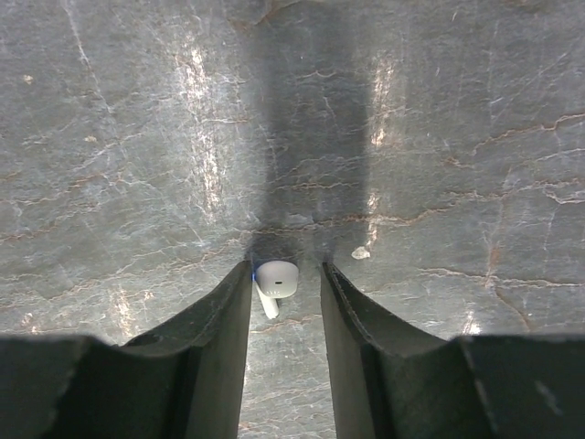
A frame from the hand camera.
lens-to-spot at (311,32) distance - 0.109 metres.
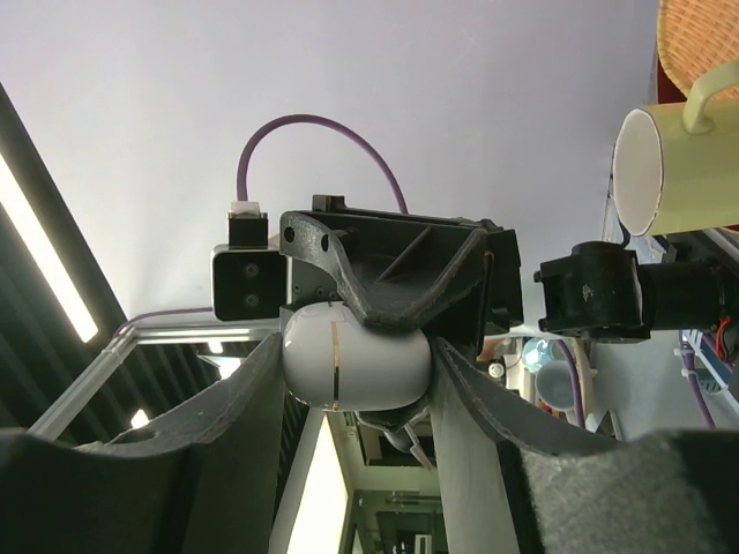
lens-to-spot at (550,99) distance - 0.622 metres.
